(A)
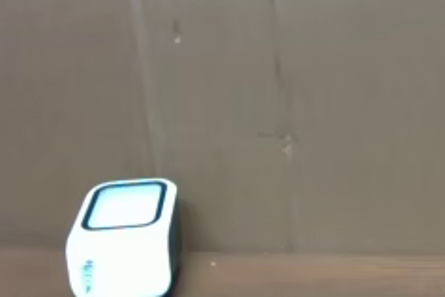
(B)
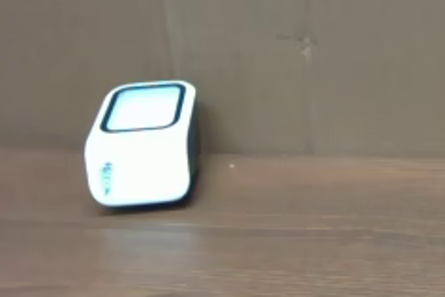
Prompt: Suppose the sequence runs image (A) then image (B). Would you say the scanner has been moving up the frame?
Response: Yes.

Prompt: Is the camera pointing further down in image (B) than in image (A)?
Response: Yes.

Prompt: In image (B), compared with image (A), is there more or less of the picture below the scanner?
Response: More.

